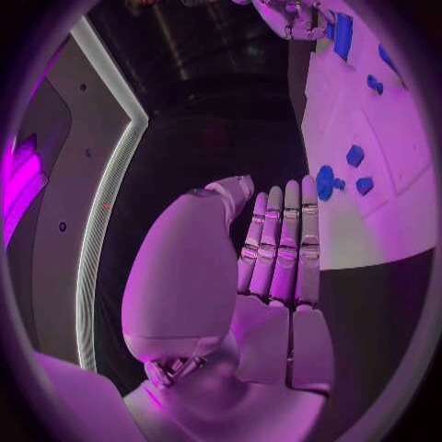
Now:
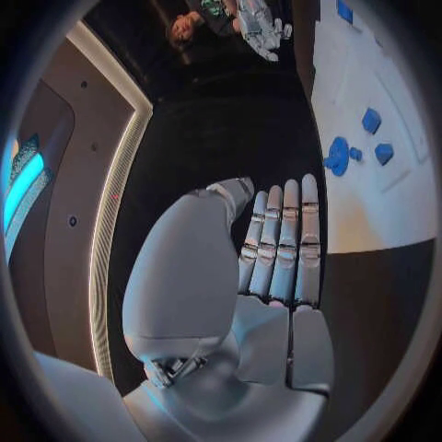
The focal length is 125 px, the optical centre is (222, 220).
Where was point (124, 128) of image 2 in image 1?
[119, 137]
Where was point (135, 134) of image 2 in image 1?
[130, 144]
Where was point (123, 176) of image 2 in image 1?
[116, 185]
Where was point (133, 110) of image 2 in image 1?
[129, 119]
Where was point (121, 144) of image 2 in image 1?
[115, 152]
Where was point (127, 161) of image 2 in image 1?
[120, 171]
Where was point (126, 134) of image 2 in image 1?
[121, 143]
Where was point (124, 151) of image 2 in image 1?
[118, 160]
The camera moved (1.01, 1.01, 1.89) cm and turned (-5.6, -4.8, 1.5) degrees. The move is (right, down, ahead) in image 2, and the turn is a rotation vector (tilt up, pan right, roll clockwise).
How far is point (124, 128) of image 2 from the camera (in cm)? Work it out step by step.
Same point in image 1: (119, 137)
Lens distortion: too large to triangulate
Depth by eye ≈ 109.5 cm
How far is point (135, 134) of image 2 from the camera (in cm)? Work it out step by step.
Same point in image 1: (130, 144)
Lens distortion: too large to triangulate
Depth by eye ≈ 118.0 cm
